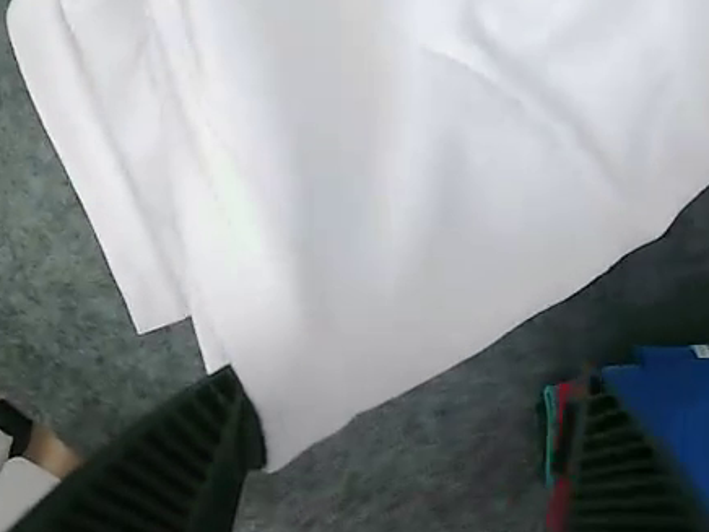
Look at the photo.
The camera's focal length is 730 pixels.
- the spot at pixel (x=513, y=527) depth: 28 cm
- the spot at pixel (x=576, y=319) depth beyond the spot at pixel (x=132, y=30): 5 cm
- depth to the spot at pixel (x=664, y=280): 25 cm
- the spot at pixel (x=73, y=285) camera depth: 23 cm
